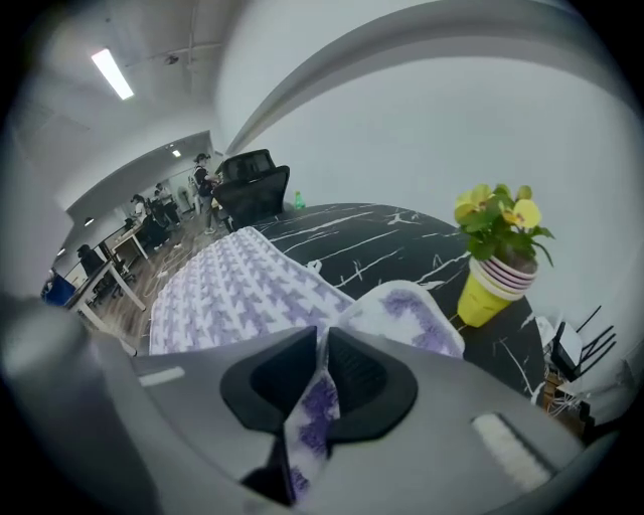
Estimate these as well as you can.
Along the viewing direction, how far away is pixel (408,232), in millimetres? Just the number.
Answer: 343
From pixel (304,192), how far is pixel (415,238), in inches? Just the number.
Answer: 47.3
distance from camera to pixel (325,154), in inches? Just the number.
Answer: 36.8
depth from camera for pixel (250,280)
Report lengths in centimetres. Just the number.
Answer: 27.3
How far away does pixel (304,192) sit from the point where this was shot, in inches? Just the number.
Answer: 52.2
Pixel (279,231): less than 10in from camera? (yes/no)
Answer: No
